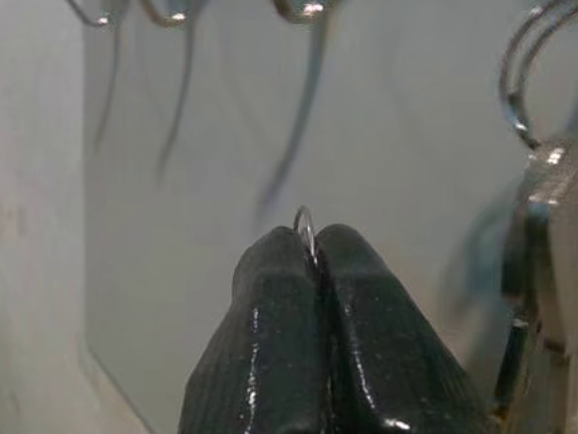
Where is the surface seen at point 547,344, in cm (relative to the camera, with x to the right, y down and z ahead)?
(3.7, 1.8, 7.8)

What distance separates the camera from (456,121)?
9.4cm

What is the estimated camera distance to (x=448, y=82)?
0.311 ft

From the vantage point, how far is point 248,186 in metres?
0.15

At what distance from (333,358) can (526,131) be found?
0.154ft

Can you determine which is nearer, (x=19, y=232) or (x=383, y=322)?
(x=383, y=322)

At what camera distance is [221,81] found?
15.2 centimetres

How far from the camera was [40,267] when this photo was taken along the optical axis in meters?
0.35

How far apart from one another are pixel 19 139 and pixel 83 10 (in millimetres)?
164

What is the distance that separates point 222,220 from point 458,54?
86 millimetres

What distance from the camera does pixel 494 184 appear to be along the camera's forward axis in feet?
0.29

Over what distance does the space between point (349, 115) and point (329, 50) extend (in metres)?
0.01

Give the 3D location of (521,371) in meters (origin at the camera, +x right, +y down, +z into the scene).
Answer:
(0.033, 0.022, 0.078)

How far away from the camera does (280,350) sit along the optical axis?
0.06m

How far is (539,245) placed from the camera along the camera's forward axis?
67 mm

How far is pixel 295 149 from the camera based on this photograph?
0.424 feet

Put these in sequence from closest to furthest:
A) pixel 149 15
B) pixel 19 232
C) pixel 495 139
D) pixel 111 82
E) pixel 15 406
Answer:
pixel 495 139 → pixel 149 15 → pixel 111 82 → pixel 19 232 → pixel 15 406

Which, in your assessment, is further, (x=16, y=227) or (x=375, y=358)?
(x=16, y=227)

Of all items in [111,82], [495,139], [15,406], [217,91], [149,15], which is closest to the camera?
[495,139]

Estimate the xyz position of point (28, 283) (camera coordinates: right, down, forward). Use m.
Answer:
(-0.189, 0.048, 0.387)

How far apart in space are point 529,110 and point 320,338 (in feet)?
0.16

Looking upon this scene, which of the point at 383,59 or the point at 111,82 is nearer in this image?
the point at 383,59

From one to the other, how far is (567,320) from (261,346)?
0.140ft
